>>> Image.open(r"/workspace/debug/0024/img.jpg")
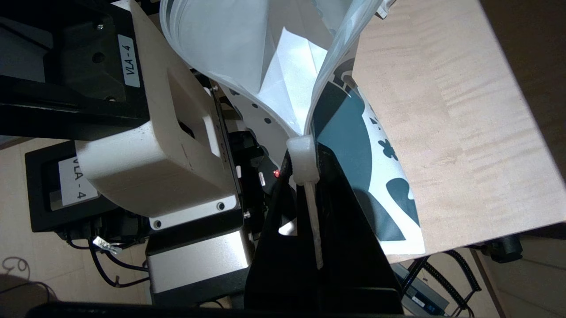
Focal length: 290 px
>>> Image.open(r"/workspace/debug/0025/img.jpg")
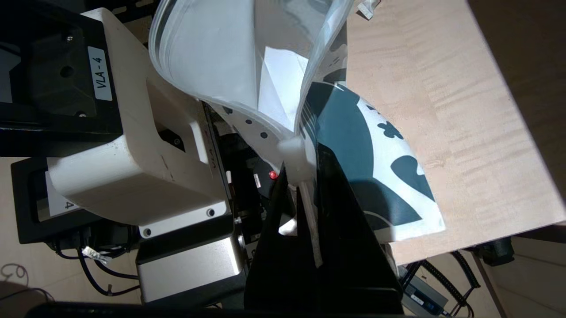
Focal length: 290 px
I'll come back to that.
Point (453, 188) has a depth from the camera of 11.1 in.
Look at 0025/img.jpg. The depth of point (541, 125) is 11.2 in.
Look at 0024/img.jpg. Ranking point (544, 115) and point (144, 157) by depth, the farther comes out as point (544, 115).
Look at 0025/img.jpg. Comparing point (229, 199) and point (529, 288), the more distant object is point (529, 288).
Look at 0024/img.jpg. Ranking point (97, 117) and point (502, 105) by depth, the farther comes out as point (502, 105).
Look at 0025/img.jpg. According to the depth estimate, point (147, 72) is 10.4 in from the camera.
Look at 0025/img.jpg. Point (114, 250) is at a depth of 16.3 in.
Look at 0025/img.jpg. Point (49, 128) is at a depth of 6.2 in.
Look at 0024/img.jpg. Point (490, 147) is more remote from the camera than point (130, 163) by 3.6 in.
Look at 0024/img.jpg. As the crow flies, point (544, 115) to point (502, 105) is 1.6 in.
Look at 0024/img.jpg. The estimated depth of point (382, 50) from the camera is 12.8 in.
